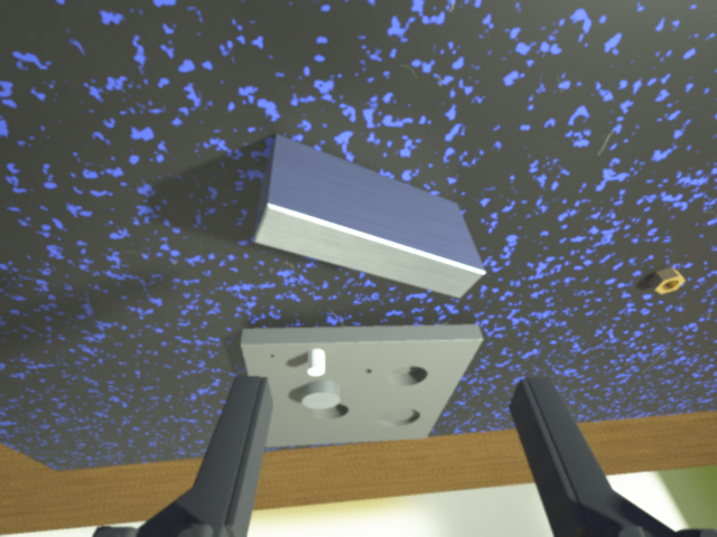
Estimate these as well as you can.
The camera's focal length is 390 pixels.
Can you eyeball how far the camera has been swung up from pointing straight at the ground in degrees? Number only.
47
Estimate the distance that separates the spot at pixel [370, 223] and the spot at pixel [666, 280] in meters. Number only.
0.224
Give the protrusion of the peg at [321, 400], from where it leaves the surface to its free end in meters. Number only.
0.010
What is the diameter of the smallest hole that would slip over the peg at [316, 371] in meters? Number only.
0.011
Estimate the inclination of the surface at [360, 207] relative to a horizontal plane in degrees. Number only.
90
